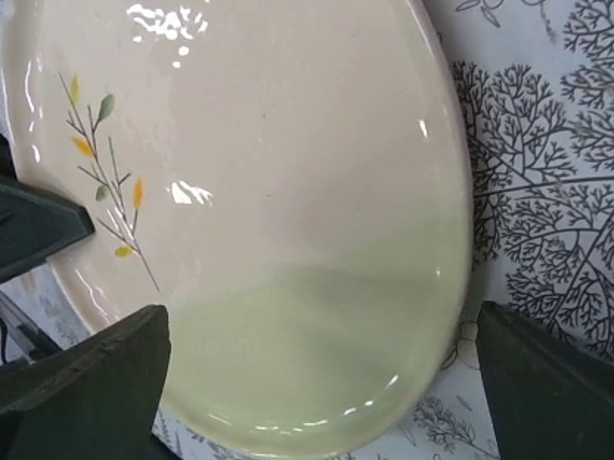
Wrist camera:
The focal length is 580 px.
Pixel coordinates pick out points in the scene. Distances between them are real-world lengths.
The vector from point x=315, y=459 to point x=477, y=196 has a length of 4in.
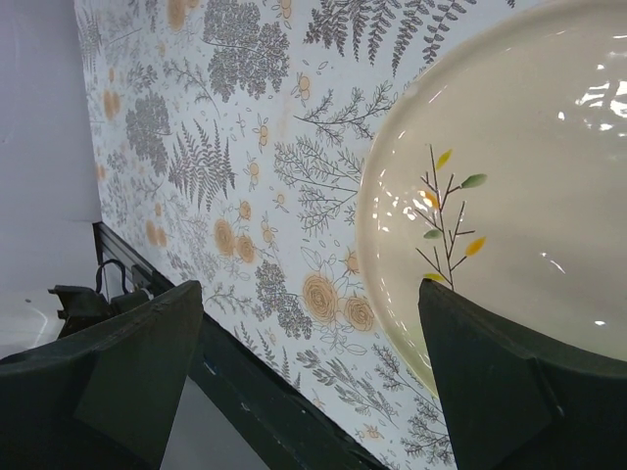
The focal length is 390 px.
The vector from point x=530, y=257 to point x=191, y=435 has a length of 24in.
